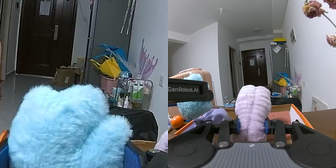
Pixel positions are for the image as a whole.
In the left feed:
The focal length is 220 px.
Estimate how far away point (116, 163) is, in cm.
12.7
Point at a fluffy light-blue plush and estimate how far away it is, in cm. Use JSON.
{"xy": [65, 140], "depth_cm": 12.5}
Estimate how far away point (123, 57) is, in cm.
244.7
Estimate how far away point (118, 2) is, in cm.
270.7
